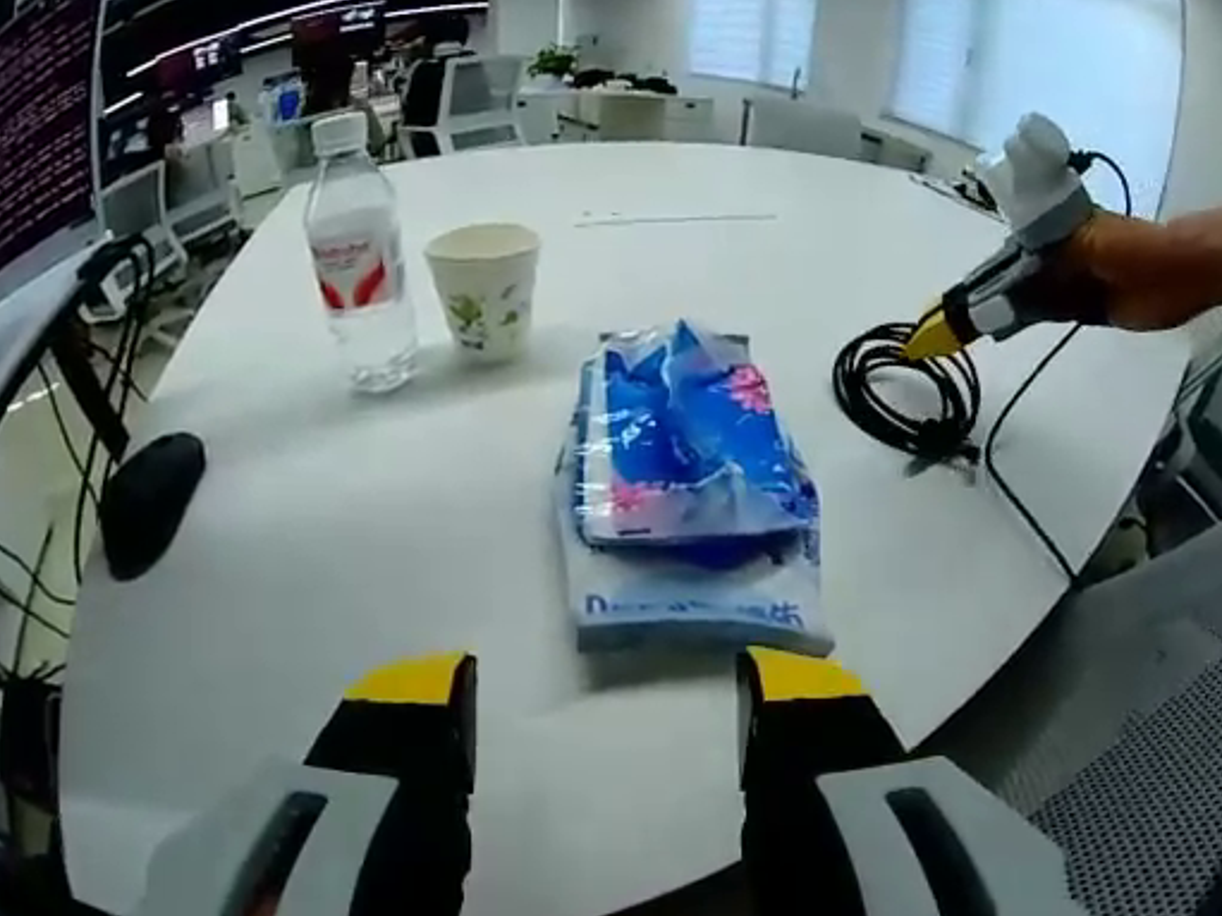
Q: Reading the picture upward from its lower edge, which comes last, the paper cup or the blue plastic packet seen at column 682, row 484? Return JSON.
A: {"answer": "the paper cup"}
Q: Would the claim 'the paper cup sits to the left of the blue plastic packet seen at column 682, row 484 from the camera's view' be accurate? Return JSON.
A: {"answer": "yes"}
Q: Sweeping across the picture rightward, which of the paper cup or the blue plastic packet seen at column 682, row 484 gets touched first? Return JSON.
A: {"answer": "the paper cup"}
